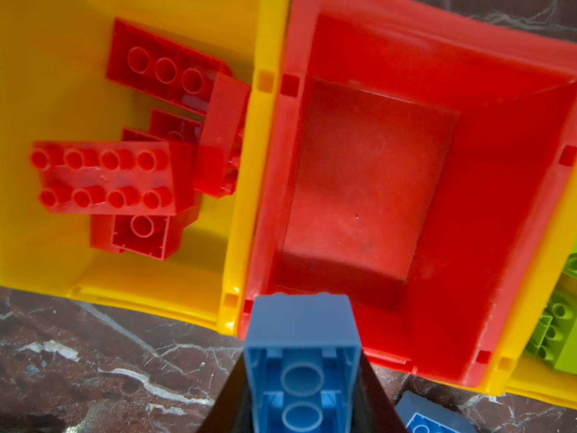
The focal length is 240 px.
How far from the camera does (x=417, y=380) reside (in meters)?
0.209

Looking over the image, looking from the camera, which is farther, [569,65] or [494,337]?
[494,337]

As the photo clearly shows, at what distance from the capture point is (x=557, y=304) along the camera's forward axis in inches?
6.12

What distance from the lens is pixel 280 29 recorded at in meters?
0.088

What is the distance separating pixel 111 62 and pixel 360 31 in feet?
0.466

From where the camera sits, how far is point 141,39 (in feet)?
0.484

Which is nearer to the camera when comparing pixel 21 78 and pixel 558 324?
pixel 21 78

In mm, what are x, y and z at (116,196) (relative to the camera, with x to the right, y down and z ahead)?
(-79, -9, 116)

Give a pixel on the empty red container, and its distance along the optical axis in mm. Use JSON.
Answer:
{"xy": [444, 232], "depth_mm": 147}

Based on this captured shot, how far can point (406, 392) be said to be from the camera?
20.8 cm

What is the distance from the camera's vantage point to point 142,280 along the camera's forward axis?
16.8 centimetres

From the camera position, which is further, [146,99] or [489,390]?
[146,99]

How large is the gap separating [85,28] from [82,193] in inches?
3.39

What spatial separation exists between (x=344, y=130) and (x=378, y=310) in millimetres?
132

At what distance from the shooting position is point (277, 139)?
0.096 metres

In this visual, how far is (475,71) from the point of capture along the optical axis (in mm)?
98

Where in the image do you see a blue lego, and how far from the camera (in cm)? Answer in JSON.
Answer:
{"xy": [300, 360], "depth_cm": 6.4}

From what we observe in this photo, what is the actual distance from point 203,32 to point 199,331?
0.668 feet

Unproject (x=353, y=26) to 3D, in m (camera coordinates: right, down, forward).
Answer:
(0.024, -0.066, 0.088)
